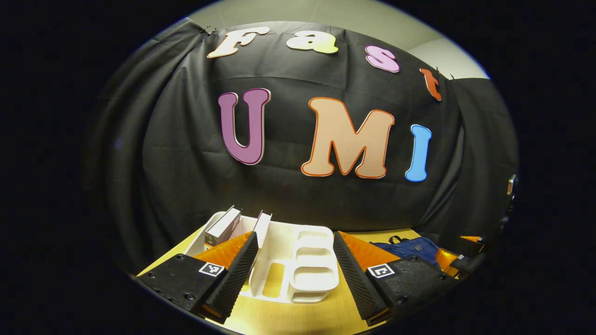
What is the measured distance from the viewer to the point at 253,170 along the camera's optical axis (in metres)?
0.54

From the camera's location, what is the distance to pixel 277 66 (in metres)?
0.42

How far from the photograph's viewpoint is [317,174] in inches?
20.81

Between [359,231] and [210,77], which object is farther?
[359,231]

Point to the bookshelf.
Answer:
(298, 260)

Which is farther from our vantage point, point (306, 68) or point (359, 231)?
point (359, 231)

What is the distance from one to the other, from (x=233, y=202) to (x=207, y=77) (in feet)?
2.13

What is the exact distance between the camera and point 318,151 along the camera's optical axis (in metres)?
0.50

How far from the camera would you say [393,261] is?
0.07 m

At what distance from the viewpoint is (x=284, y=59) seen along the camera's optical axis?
1.355 feet

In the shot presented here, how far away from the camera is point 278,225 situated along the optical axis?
38.1 cm

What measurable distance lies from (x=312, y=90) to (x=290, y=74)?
11.1 cm

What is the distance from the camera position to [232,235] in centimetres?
34.4

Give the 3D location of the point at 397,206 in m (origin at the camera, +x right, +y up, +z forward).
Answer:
(0.452, -0.182, 0.560)

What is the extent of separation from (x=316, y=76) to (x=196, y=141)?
552 millimetres

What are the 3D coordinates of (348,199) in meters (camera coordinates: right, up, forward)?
(0.195, -0.128, 0.560)

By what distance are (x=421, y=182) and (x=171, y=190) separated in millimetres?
1144
